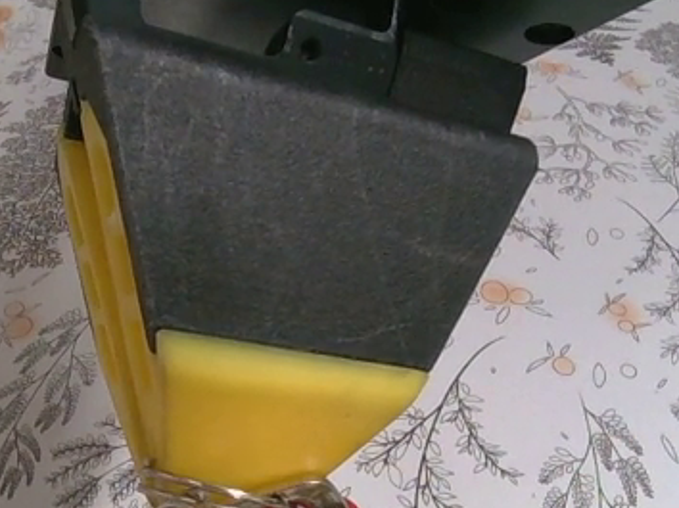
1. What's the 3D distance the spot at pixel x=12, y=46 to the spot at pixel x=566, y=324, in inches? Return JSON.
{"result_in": 14.8}
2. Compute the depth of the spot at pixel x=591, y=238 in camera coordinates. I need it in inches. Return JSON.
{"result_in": 13.3}
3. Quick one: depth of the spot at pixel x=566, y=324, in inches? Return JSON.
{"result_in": 11.7}
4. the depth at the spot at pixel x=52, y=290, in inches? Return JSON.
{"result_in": 11.8}
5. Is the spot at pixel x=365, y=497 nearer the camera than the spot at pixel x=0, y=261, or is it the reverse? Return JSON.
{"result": "spot at pixel x=365, y=497"}
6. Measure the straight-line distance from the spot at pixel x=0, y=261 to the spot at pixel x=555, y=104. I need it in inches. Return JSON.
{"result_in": 11.6}
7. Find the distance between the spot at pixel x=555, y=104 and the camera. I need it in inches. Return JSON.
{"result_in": 16.6}
